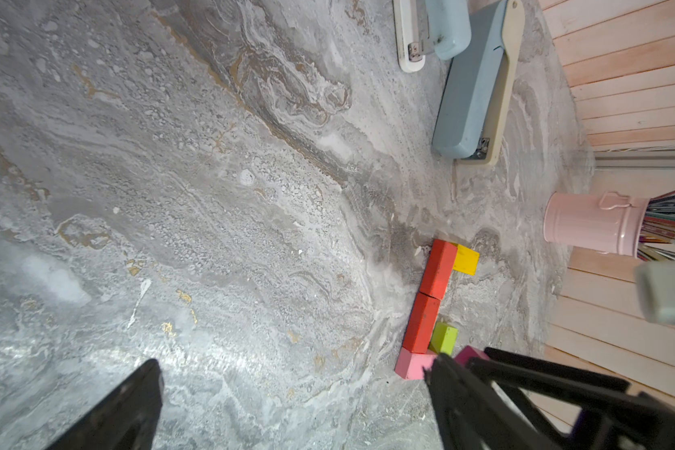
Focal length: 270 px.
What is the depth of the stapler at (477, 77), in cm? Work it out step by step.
Actual size ≈ 6.5 cm
Edges: (449, 72), (512, 84)
Apparent size = √((512 - 449)² + (84 - 72)²) = 64 px
Depth = focal length · actual size / apparent size = 270 · 6.5 / 64 = 27.4 cm
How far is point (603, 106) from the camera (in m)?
0.501
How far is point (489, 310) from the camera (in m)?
0.420
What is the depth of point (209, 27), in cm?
15.7
